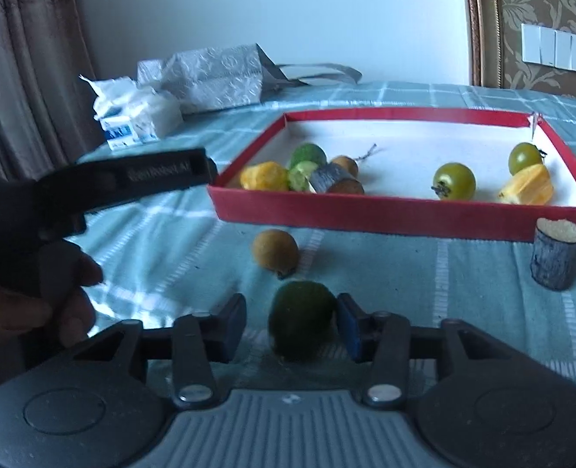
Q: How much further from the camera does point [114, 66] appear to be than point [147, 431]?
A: It's 90.3 cm deeper.
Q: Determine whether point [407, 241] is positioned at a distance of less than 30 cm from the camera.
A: yep
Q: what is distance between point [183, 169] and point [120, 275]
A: My estimate is 14.5 cm.
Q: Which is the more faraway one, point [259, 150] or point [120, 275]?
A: Point [259, 150] is more distant.
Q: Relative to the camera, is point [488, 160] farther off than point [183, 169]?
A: yep
